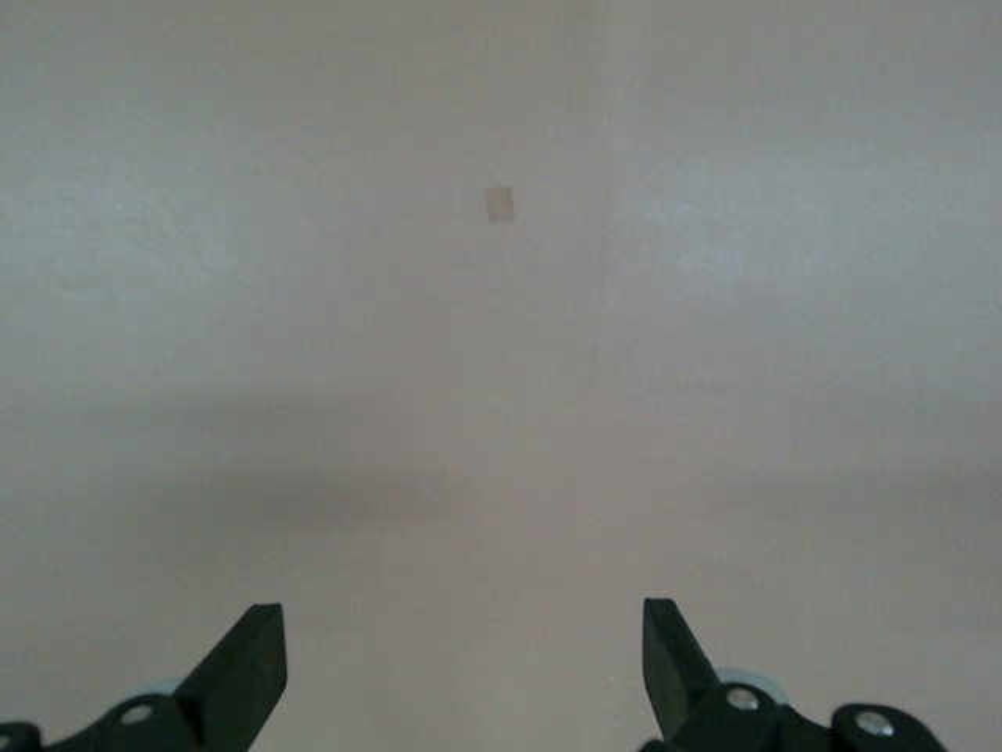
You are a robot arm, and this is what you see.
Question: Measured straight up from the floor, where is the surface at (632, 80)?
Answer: about 0.0 inches

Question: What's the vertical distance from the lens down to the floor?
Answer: about 22.2 inches

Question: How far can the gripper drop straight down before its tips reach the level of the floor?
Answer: about 16.1 inches

